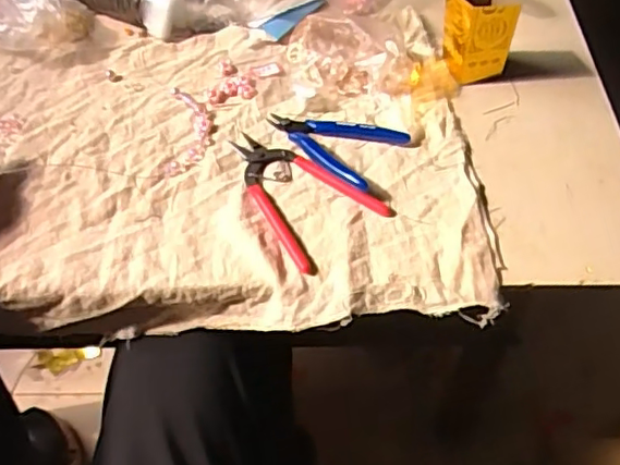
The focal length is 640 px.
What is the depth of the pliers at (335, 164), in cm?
56.0
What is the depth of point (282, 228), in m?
0.520
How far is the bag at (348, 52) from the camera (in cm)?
60.0
